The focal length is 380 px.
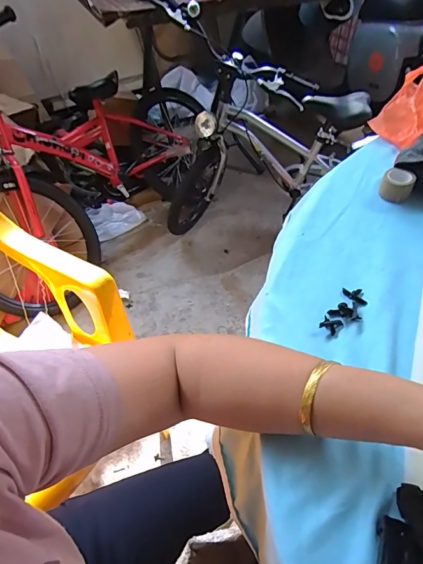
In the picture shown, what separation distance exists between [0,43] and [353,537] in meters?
2.889

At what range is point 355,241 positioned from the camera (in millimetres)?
446

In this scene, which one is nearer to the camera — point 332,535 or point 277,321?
point 332,535

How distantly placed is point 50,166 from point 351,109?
3.926ft

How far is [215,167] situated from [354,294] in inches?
51.33

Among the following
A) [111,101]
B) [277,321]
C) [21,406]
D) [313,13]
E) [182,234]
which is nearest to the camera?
[21,406]

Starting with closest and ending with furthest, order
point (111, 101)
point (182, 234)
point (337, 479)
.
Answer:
point (337, 479), point (182, 234), point (111, 101)

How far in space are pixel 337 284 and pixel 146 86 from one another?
8.162ft

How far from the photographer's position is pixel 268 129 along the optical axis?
1495mm

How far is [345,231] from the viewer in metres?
0.461

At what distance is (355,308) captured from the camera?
0.371m

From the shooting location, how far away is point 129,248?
1809mm

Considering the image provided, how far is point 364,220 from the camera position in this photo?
1.544ft

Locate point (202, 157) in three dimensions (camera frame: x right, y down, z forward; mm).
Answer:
(-30, -461, 1566)

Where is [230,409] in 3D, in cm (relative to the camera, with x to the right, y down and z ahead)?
(1.5, 10.0, 27.9)

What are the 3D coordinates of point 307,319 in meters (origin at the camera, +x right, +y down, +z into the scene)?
(0.096, 0.040, 0.368)

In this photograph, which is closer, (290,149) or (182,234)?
(290,149)

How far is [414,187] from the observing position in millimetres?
483

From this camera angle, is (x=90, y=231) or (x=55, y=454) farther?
(x=90, y=231)

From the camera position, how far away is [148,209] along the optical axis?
202.9 centimetres

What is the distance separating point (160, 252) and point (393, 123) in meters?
1.281

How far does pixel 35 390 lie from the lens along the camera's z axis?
21.5cm

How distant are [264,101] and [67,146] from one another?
5.121 feet
